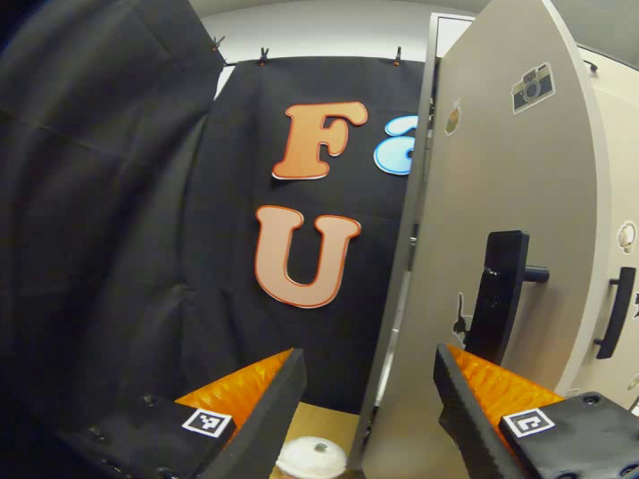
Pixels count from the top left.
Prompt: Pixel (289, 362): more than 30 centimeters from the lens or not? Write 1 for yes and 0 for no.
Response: 0

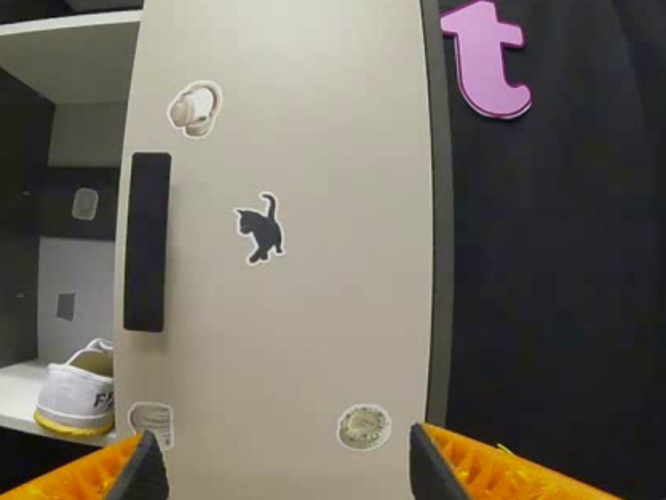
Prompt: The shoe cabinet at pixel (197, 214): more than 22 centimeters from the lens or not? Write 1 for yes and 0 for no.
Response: 1

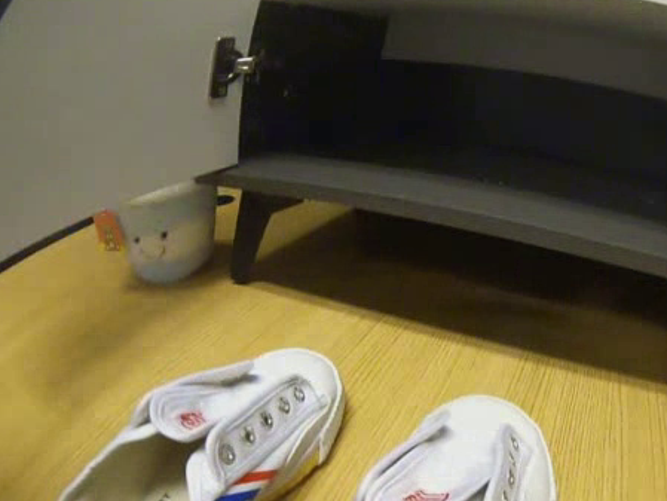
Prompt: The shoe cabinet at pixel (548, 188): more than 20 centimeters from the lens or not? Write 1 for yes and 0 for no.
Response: 1

